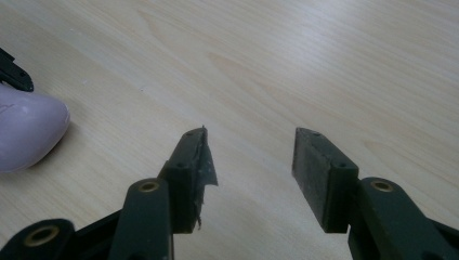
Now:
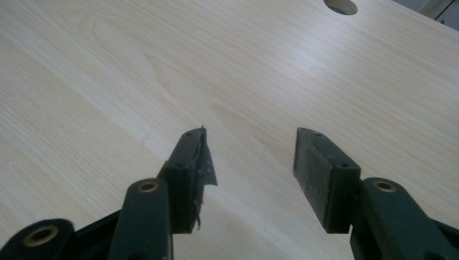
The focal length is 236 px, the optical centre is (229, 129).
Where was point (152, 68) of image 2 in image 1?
[145, 23]
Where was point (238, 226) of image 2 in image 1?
[239, 159]
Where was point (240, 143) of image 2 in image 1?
[237, 86]
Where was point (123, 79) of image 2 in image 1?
[118, 35]
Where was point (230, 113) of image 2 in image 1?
[225, 59]
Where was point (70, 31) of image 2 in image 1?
out of view
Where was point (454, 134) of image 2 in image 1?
[456, 69]
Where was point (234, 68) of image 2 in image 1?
[227, 19]
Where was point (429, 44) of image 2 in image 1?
out of view
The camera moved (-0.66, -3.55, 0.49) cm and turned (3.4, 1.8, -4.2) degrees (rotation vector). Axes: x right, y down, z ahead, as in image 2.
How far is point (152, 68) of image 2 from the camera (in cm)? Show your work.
Same point in image 1: (145, 23)
Lens distortion: small
Corrected for the turn = (145, 23) rotated by (-3.4, -1.8, 4.2) degrees = (146, 32)
Parallax in y = 32 - 68 = -36 px
Pixels from centre = 32 - 129 = -97 px
Depth = (focal length × move down - pixels from centre × move ahead) / parallax = (236 × (-3.55) - (-97) × 0.49) / (-36) = (-837.8 - (-47.53)) / (-36) = -790.27 / (-36) = 22.0 cm
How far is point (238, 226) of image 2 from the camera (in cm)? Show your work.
Same point in image 1: (239, 159)
Lens distortion: small
Corrected for the turn = (239, 159) rotated by (-3.4, -1.8, 4.2) degrees = (229, 174)
Parallax in y = 174 - 226 = -52 px
Pixels from centre = 174 - 129 = 45 px
Depth = (focal length × move down - pixels from centre × move ahead) / parallax = (236 × (-3.55) - 45 × 0.49) / (-52) = (-837.8 - 22.05) / (-52) = -859.85 / (-52) = 16.5 cm
